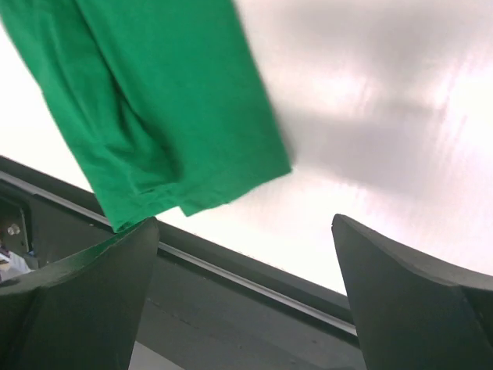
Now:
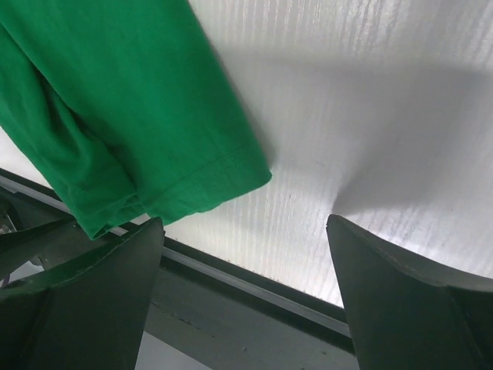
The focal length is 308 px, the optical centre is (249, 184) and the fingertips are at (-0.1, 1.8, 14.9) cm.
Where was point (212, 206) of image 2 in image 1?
[242, 194]
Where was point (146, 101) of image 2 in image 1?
[203, 111]
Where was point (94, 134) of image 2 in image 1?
[151, 135]
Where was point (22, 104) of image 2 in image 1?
[97, 105]
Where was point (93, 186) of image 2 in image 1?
[149, 170]
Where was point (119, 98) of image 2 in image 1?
[180, 108]
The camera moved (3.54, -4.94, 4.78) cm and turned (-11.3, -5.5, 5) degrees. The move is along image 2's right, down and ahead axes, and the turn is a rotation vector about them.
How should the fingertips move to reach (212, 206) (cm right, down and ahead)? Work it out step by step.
Match in image 1: (242, 194)
Lens distortion: small
Corrected for the turn = (242, 194) rotated by (11.3, 5.5, -5) degrees = (270, 132)
Disparity in y = 132 - 206 = -74 px
Pixels from centre = 132 - 184 = -52 px
Depth = (focal length × move down - pixels from centre × move ahead) / disparity = (308 × (-4.94) - (-52) × 4.78) / (-74) = (-1521.52 - (-248.56)) / (-74) = -1272.96 / (-74) = 17.2 cm
Right of the camera = (x - centre x) × depth / focal length = (212 - 249) × 17.2 / 308 = -2.1 cm
Down from the camera = (y - centre y) × depth / focal length = (206 - 184) × 17.2 / 308 = 1.2 cm
From the fingertips = (right, down, depth) - fingertips = (-2.1, 1.2, 17.2) - (-0.1, 1.8, 14.9) = (-2.0, -0.6, 2.3) cm
Is that point where the fingertips would close? no
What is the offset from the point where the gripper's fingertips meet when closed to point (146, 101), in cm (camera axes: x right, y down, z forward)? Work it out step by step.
Match in image 1: (203, 111)
Lens distortion: small
Corrected for the turn = (203, 111) rotated by (11.3, 5.5, -5) degrees = (222, 47)
Disparity in x = 222 - 146 = 76 px
Pixels from centre = 222 - 249 = -27 px
Depth = (focal length × move right - pixels from centre × move ahead) / disparity = (308 × 3.54 - (-27) × 4.78) / 76 = (1090.32 - (-129.06)) / 76 = 1219.38 / 76 = 16.0 cm
Right of the camera = (x - centre x) × depth / focal length = (146 - 249) × 16.0 / 308 = -5.4 cm
Down from the camera = (y - centre y) × depth / focal length = (101 - 184) × 16.0 / 308 = -4.3 cm
From the fingertips = (right, down, depth) - fingertips = (-5.4, -4.3, 16.0) - (-0.1, 1.8, 14.9) = (-5.3, -6.1, 1.1) cm
Is that point where the fingertips would close? no
